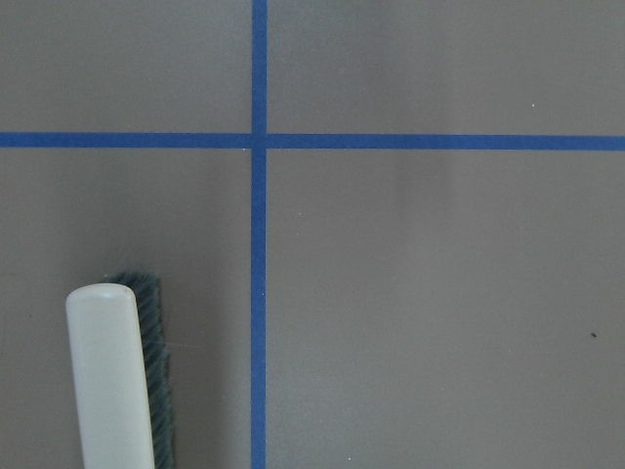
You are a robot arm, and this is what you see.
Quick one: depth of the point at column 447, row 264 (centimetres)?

about 30.6 centimetres

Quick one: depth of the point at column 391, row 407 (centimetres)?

about 30.7 centimetres

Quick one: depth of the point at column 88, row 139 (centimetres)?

about 29.5 centimetres

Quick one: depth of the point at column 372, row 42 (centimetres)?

about 30.0 centimetres

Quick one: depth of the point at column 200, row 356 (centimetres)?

about 30.2 centimetres

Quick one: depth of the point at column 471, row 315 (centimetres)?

about 30.7 centimetres

